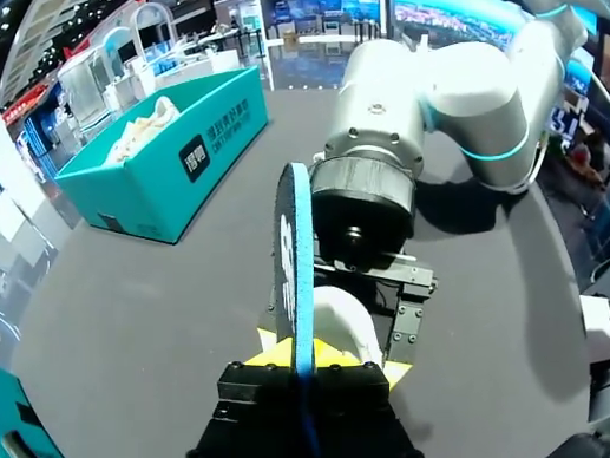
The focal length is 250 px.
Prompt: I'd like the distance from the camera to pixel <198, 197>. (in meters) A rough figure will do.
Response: 0.36m

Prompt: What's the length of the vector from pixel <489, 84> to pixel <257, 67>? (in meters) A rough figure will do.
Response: 0.43m

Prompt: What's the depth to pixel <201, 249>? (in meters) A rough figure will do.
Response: 0.31m

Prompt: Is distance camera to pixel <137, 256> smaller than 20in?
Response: yes

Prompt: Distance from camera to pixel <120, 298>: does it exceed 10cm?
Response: yes

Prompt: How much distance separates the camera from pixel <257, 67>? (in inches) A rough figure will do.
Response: 17in

